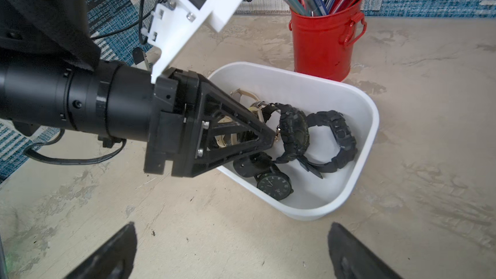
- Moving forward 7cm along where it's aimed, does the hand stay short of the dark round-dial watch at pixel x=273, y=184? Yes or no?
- yes
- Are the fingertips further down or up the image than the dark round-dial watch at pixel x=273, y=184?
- down
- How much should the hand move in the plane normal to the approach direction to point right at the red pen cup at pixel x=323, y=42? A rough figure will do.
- 13cm to the right and 6cm up
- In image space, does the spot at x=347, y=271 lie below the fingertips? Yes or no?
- yes
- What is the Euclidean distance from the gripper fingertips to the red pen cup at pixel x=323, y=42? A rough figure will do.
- 28cm
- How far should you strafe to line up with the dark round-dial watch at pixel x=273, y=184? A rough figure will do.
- 5cm to the right
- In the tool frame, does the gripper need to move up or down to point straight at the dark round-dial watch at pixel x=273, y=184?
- down
